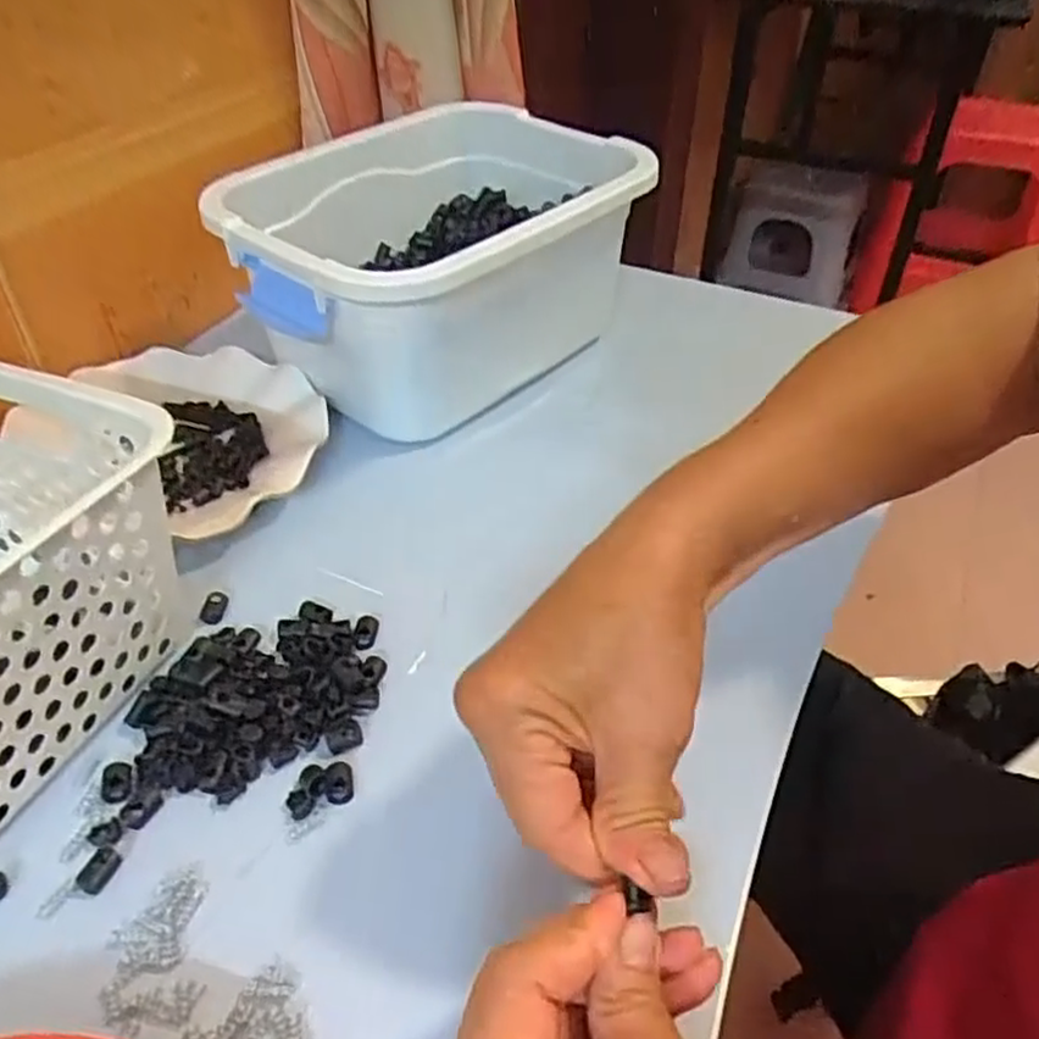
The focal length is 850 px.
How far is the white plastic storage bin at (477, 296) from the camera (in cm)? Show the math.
Edge pixels: (202, 192), (652, 189)
True size ≈ 29.7 cm
Size in the image = sqrt((652 - 202)^2 + (192 - 189)^2) = 450 px
Distance = focal length * true size / size in the image = 850 * 29.7 / 450 = 56.1 cm
